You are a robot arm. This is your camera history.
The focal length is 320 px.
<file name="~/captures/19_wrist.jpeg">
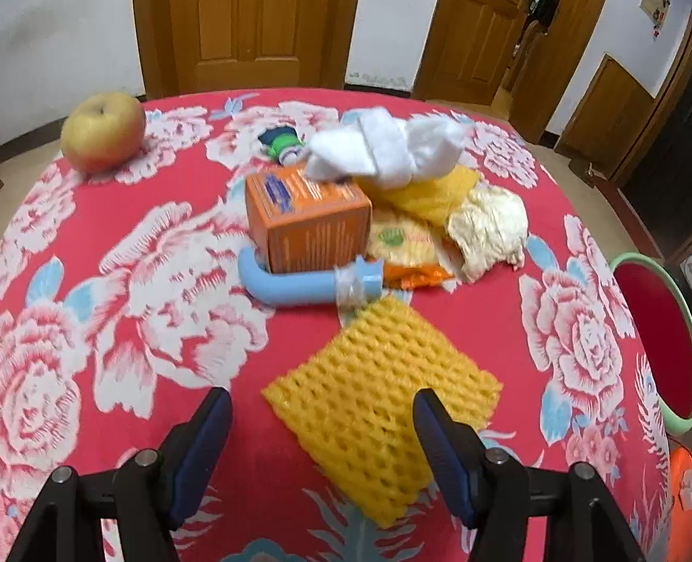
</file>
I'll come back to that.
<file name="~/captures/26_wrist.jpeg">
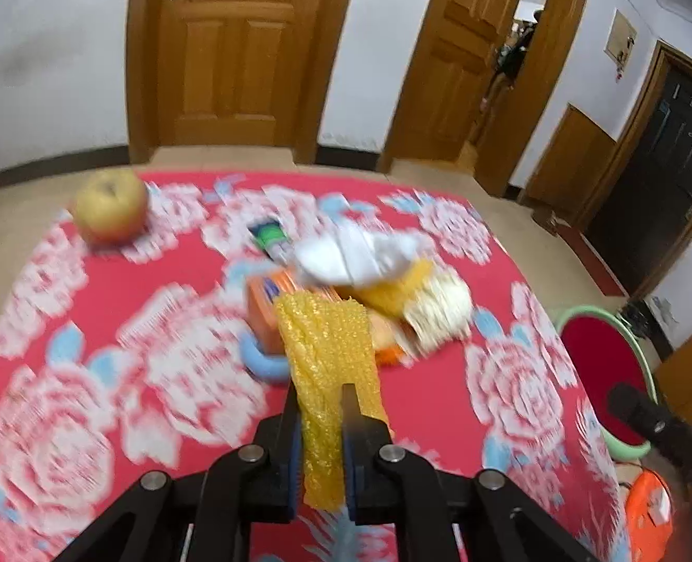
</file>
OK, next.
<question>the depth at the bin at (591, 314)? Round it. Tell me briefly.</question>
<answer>That's 15 inches.</answer>
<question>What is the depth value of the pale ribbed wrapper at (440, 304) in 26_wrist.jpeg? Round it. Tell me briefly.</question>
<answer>About 9 inches.</answer>
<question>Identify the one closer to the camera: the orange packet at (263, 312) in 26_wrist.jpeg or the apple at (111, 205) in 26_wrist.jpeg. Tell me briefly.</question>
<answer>The orange packet is nearer the lens.</answer>
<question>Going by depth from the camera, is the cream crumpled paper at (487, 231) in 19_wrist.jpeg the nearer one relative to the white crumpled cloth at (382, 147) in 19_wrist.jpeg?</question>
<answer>no</answer>
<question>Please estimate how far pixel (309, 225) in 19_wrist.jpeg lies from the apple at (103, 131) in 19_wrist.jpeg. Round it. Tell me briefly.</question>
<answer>Best guess: 7 inches.</answer>
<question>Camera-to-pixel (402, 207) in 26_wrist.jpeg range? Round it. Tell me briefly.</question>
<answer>Maybe 16 inches.</answer>
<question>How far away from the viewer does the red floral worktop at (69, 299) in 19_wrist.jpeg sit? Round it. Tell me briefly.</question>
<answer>5 inches from the camera.</answer>
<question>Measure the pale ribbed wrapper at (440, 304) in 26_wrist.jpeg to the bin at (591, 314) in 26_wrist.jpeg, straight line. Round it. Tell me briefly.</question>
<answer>Straight line: 14 inches.</answer>
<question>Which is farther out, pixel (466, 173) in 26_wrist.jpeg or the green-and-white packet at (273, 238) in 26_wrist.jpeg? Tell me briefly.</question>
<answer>Pixel (466, 173) in 26_wrist.jpeg is further away.</answer>
